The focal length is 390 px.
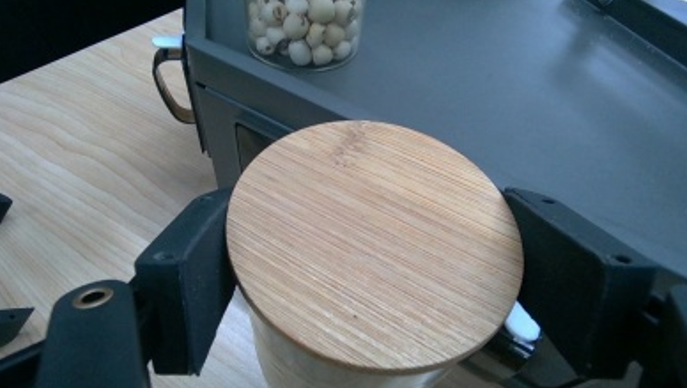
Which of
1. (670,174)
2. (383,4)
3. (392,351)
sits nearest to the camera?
(392,351)

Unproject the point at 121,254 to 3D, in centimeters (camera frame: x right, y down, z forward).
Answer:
(-14.6, 4.0, 25.0)

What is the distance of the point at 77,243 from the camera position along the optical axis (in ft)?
0.83

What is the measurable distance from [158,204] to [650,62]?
34.3 centimetres

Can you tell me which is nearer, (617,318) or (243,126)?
(617,318)

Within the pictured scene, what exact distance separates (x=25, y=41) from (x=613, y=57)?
125.8 centimetres

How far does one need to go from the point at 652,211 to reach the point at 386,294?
0.15m

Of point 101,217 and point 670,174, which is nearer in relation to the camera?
point 670,174

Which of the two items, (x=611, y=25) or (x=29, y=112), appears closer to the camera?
(x=611, y=25)

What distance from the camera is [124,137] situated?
1.053 ft

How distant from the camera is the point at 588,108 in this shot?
0.20 meters

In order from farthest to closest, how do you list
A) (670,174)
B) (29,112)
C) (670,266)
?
(29,112), (670,174), (670,266)

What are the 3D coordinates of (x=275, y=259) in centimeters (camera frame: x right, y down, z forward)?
(-1.2, 1.2, 6.9)

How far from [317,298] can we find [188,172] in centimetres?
26.6

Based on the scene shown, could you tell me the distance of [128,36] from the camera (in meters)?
0.43

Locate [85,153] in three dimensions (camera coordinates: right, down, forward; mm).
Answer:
(-208, -33, 305)

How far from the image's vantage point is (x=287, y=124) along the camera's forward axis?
16.8 cm

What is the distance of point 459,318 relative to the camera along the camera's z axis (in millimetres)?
65

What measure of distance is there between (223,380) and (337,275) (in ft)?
0.58

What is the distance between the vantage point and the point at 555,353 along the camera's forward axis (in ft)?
0.54

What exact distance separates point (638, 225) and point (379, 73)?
13.1cm

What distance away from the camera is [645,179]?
0.17m

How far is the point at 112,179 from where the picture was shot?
28.9 centimetres
